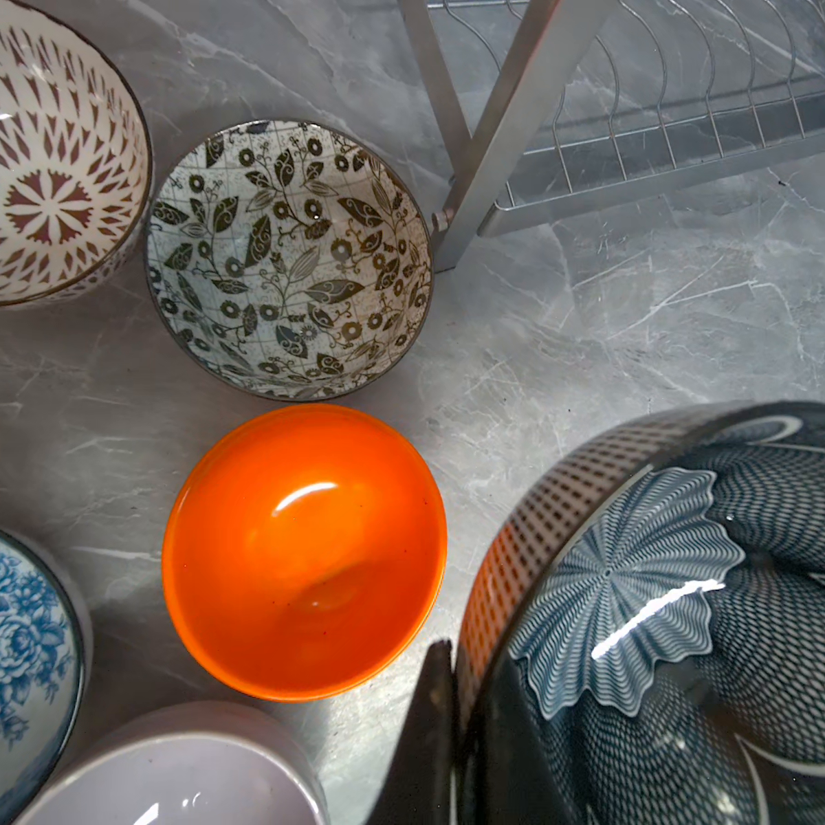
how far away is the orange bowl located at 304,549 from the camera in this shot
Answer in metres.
0.227 m

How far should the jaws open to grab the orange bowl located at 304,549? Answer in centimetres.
11.0 cm

